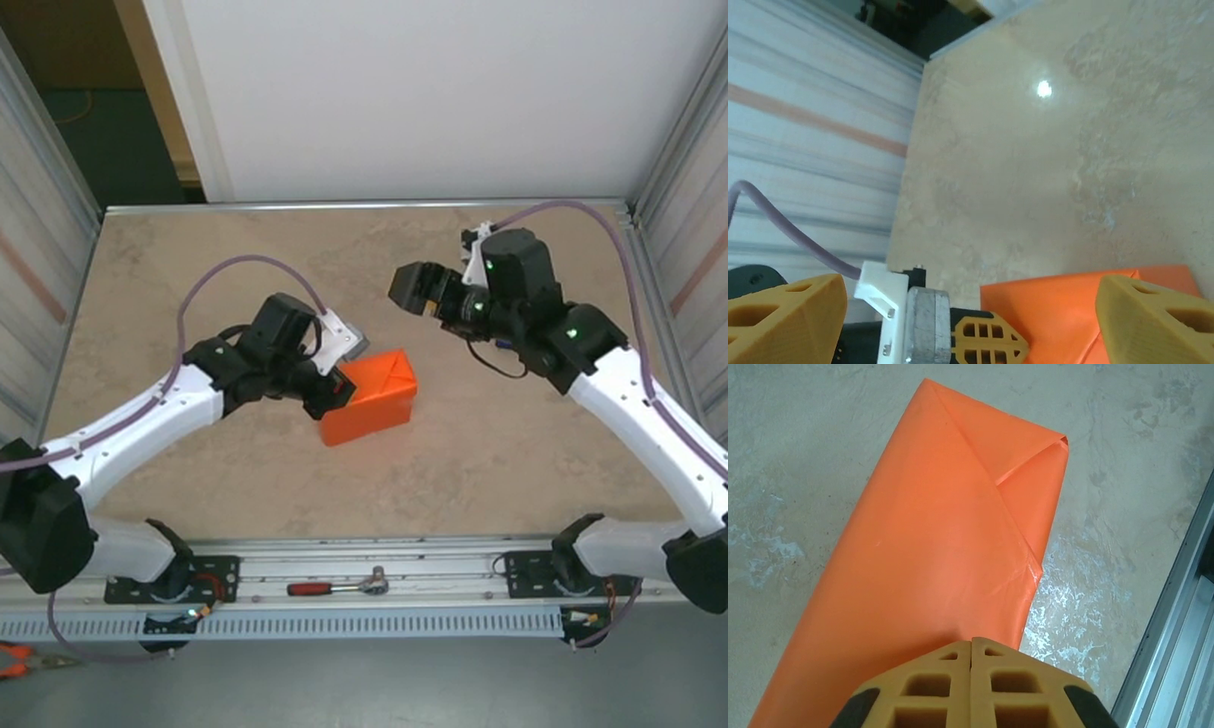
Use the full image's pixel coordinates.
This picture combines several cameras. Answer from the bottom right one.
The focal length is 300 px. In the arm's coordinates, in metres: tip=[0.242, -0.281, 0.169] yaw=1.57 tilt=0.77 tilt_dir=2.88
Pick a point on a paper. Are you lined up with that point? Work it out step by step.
Paper: at (949, 554)
Spot straight below the gripper: (922, 639)
Offset right in the image ≈ -0.008 m (measured in the arm's xy plane; from this camera angle, the point appears right of the landing spot)
Offset up in the image ≈ 0.030 m
Image right, in the arm's axes = (cos(yaw), sin(yaw)) = (cos(1.57), sin(1.57)) = (0.001, 1.000)
Image up, in the arm's axes = (-sin(yaw), cos(yaw)) = (-1.000, 0.001)
Move = offset right · image right + offset up · image up = -0.008 · (0.001, 1.000) + 0.030 · (-1.000, 0.001) = (-0.030, -0.008) m
New position = tip + move = (0.242, -0.281) + (-0.030, -0.008) = (0.212, -0.289) m
Length of the move = √((-0.030)² + (-0.008)²) = 0.031 m
Lined up (within 0.02 m)? 0.031 ≥ 0.02, so no
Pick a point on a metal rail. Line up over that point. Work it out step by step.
Metal rail: at (1176, 652)
Spot straight below the gripper: (922, 639)
Offset right in the image ≈ 0.254 m
Offset up in the image ≈ -0.014 m
Image right, in the arm's axes = (cos(yaw), sin(yaw)) = (cos(1.57), sin(1.57)) = (0.001, 1.000)
Image up, in the arm's axes = (-sin(yaw), cos(yaw)) = (-1.000, 0.001)
Move = offset right · image right + offset up · image up = 0.254 · (0.001, 1.000) + (-0.014) · (-1.000, 0.001) = (0.014, 0.254) m
New position = tip + move = (0.242, -0.281) + (0.014, 0.254) = (0.256, -0.027) m
Length of the move = √(0.014² + 0.254²) = 0.254 m
Already lined up (within 0.02 m)? 0.254 ≥ 0.02, so no
